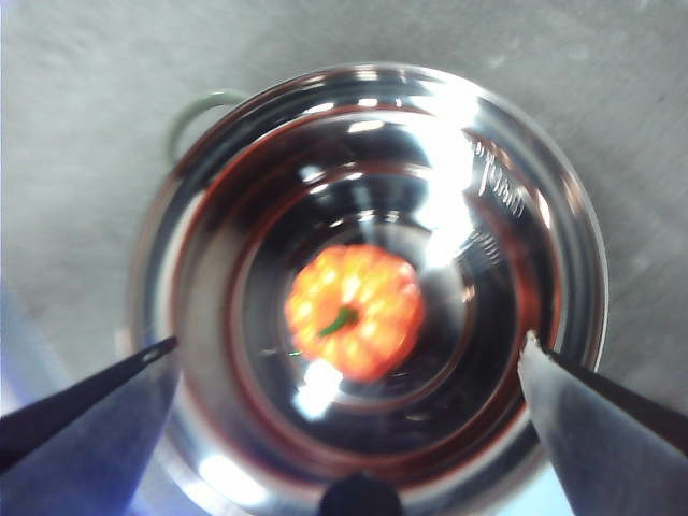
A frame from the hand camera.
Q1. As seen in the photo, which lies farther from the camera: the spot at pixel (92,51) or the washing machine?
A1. I can't answer that: there isn't a washing machine in the photo.

